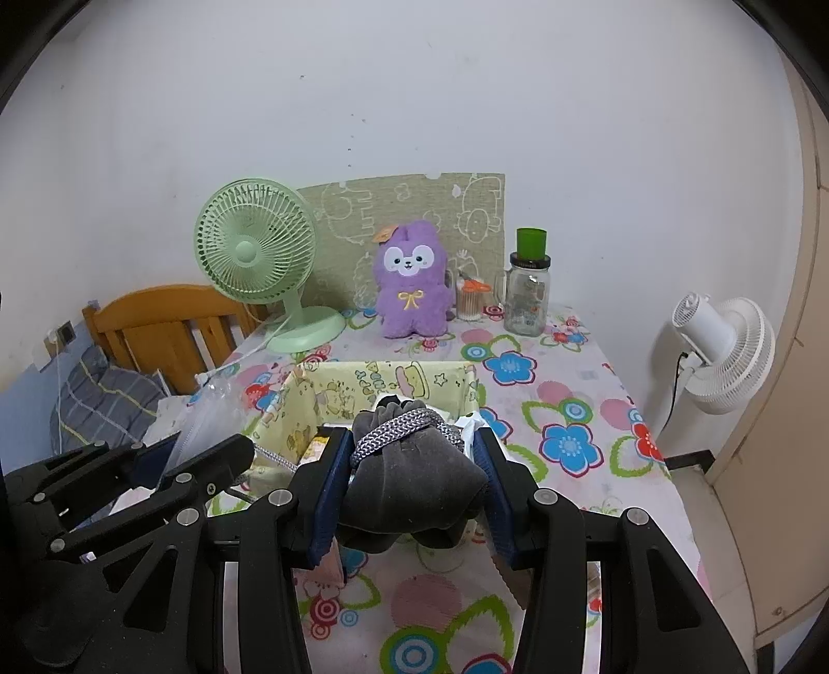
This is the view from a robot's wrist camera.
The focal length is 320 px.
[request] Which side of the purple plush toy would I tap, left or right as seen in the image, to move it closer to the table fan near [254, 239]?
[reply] right
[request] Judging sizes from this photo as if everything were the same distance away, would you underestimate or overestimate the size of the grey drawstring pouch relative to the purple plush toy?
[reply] overestimate
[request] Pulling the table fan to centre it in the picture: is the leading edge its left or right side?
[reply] right
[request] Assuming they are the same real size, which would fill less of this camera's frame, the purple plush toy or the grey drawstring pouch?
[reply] the purple plush toy
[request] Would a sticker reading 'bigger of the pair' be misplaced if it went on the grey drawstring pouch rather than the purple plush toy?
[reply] yes
